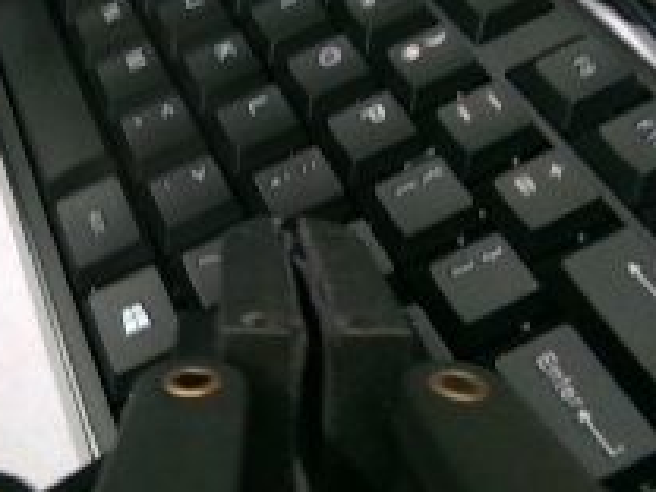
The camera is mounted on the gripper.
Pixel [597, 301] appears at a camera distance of 0.119 metres.
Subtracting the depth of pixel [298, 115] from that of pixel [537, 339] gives -0.032 metres.
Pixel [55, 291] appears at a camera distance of 0.130 metres.
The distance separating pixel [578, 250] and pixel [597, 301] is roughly 0.010 metres.
